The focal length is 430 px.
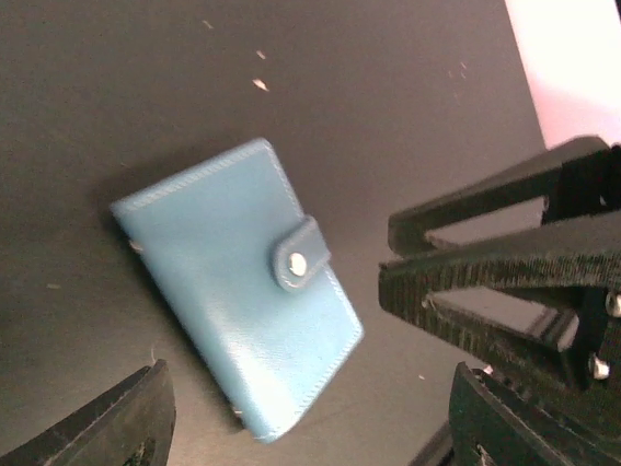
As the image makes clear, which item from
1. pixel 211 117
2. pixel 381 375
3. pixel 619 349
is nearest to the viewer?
pixel 619 349

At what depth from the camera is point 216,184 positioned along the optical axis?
6.35 inches

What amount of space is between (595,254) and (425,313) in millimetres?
49

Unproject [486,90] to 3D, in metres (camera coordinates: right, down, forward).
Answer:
(0.186, -0.151, 0.455)

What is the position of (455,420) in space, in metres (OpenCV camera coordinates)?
(0.031, 0.041, 0.092)

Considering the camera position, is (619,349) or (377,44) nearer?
(619,349)

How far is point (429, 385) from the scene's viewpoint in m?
0.273

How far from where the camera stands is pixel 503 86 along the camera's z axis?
0.497 m

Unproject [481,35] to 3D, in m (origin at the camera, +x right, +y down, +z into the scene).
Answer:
(0.190, -0.220, 0.480)

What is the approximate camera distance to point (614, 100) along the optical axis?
1.896 feet

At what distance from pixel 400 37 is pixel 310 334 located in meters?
0.261

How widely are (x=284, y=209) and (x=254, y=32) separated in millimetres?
104

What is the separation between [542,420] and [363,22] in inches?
11.67

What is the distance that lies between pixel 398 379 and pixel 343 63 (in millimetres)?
198

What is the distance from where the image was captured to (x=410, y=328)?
270 mm

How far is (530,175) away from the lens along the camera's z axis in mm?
148

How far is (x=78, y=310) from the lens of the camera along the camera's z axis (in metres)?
0.139

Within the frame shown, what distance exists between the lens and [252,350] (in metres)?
0.158

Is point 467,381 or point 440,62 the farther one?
point 440,62

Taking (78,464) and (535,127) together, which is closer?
(78,464)

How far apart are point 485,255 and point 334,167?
0.460 feet

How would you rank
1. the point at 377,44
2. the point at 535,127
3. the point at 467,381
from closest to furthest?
the point at 467,381 → the point at 377,44 → the point at 535,127

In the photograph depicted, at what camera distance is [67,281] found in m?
0.138
